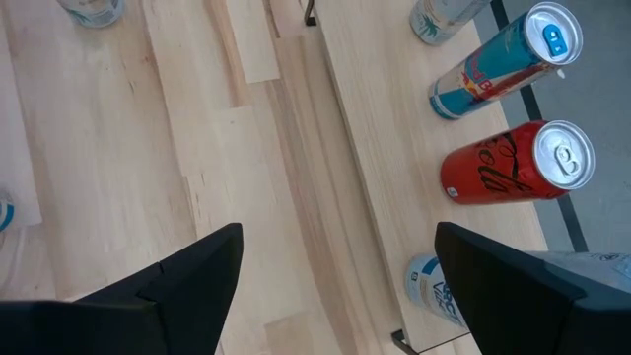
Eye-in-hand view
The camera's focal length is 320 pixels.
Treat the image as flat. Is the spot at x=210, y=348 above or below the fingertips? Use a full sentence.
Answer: In the image, the spot at x=210, y=348 is below the fingertips.
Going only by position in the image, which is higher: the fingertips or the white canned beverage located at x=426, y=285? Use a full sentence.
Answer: In the image, the fingertips appear higher than the white canned beverage located at x=426, y=285.
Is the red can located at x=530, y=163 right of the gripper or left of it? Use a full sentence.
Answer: For alignment with the red can located at x=530, y=163, the direction of travel is right.
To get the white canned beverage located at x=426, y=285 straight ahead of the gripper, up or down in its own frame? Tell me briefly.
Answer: Shift down.
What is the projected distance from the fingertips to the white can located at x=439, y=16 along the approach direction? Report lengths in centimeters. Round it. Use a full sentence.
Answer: The approach-axis offset between the TCP and the white can located at x=439, y=16 is 28 centimetres.
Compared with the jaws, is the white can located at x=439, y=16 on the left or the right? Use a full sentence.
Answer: With respect to the fingers, the white can located at x=439, y=16 is located on the right.
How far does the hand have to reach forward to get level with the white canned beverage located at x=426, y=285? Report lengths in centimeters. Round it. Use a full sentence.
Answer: Projected onto the approach axis, the distance from the fingertips to the white canned beverage located at x=426, y=285 comes to 14 centimetres.
